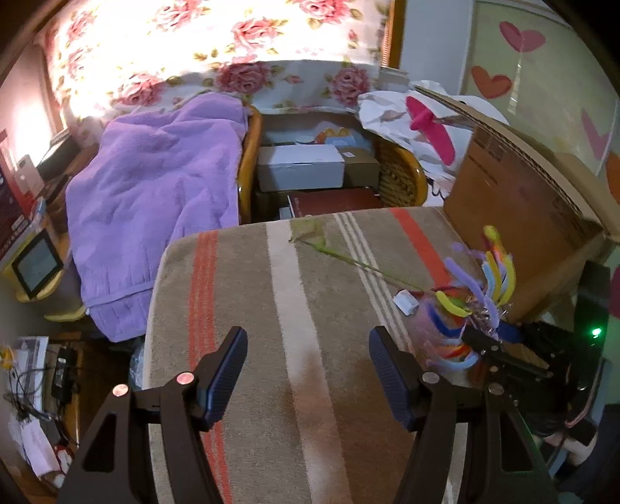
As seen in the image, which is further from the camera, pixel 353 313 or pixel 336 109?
pixel 336 109

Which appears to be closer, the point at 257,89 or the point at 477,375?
the point at 477,375

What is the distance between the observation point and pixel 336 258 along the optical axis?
295 millimetres

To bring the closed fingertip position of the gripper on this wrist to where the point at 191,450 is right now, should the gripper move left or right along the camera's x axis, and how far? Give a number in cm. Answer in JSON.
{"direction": "left", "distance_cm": 3.0}

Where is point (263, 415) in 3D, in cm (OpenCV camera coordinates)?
(-3.7, 12.9, 17.8)

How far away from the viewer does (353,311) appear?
0.25 metres

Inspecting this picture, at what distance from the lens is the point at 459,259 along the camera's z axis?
30.3 centimetres

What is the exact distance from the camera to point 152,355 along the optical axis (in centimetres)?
19.8

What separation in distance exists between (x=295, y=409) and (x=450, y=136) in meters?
0.68

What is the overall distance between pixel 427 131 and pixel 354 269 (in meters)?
0.57

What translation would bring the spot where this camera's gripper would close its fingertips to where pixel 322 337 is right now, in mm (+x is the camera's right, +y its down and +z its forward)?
(17, 34, 99)

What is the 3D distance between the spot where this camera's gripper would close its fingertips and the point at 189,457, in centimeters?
9.5

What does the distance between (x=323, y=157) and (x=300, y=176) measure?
0.09 metres

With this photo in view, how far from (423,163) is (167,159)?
0.71m

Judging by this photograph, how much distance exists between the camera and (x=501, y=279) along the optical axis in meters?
0.16

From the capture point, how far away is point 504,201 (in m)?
0.22

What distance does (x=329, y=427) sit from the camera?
0.571 feet

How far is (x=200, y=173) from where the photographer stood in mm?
500

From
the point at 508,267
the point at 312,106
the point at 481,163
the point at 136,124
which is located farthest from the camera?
the point at 312,106

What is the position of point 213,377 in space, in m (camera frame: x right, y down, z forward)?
(-0.034, 0.040, 0.077)

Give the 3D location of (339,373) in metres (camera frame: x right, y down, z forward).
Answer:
(0.032, 0.098, 0.207)

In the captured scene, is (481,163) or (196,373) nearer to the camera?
(196,373)

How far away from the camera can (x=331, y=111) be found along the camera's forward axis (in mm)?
789

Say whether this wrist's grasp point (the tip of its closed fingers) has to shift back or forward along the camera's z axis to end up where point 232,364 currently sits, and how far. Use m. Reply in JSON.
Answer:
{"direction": "back", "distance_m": 0.037}

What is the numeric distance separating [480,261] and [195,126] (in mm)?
726

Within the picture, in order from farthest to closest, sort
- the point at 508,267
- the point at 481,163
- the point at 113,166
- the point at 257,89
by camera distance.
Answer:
the point at 257,89
the point at 113,166
the point at 481,163
the point at 508,267

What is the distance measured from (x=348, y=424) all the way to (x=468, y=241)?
321 millimetres
